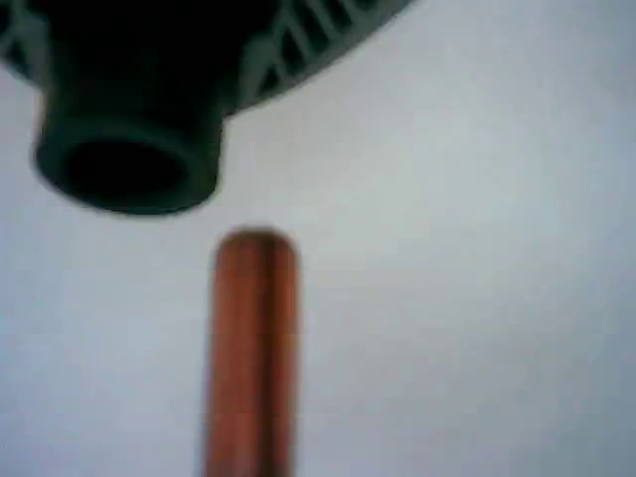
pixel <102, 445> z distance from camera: 18 centimetres
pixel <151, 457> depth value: 18 centimetres
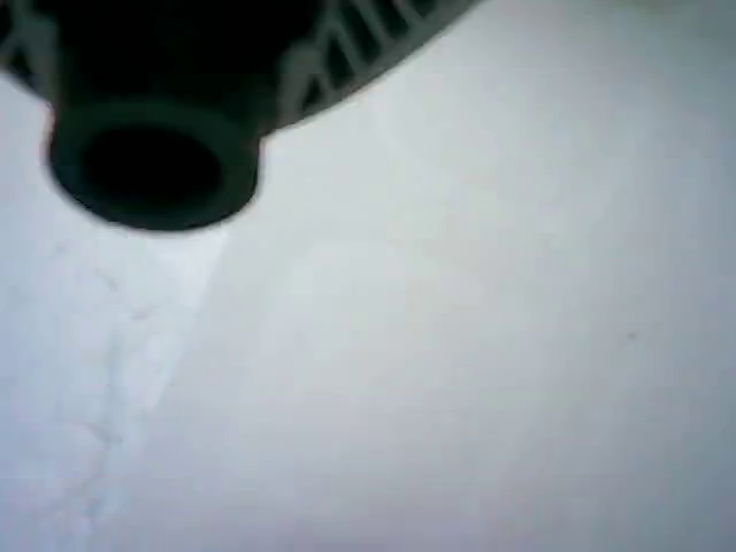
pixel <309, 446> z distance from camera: 26 centimetres
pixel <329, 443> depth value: 26 centimetres
